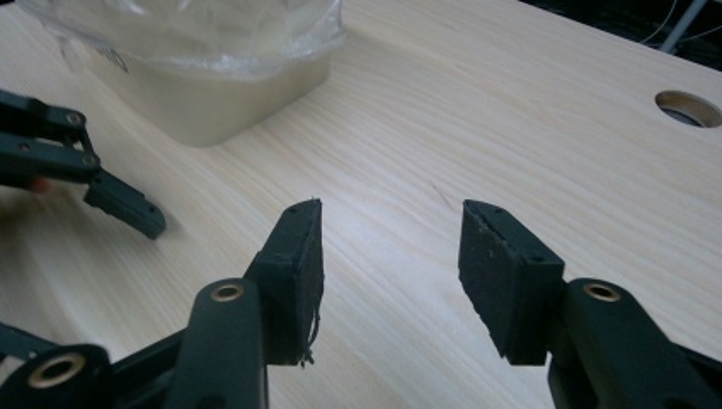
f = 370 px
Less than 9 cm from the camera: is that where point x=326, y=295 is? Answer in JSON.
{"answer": false}
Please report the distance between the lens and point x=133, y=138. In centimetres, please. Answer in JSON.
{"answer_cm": 25.4}
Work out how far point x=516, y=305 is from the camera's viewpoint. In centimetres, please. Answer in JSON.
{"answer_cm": 7.3}
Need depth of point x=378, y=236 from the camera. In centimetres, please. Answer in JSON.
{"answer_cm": 21.0}
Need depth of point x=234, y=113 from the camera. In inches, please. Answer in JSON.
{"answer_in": 9.6}
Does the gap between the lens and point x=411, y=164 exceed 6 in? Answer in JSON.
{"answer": true}
